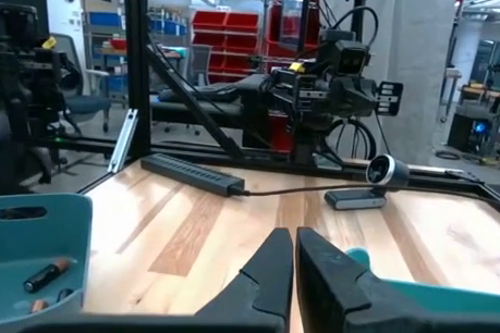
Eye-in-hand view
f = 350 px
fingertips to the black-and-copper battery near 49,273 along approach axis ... 21.5 cm
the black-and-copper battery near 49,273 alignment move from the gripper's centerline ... 23.1 cm left, 16.3 cm down
